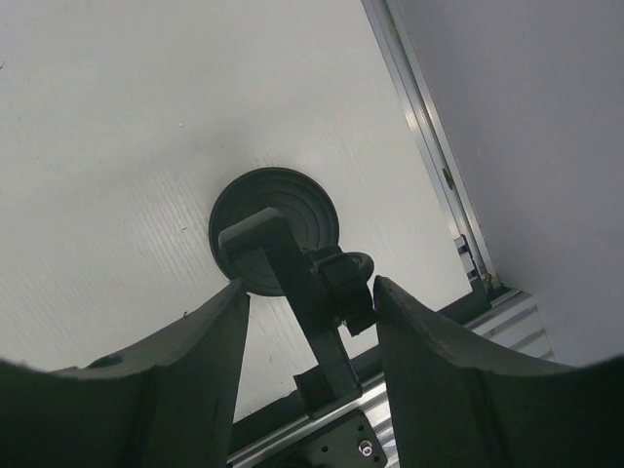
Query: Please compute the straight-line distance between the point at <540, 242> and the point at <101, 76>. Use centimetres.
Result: about 39.7 cm
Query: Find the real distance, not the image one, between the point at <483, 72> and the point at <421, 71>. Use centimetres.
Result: about 5.7 cm
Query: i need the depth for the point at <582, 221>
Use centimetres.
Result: about 29.4 cm
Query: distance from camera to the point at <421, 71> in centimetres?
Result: about 34.9 cm
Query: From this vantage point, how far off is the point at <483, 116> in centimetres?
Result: about 33.7 cm
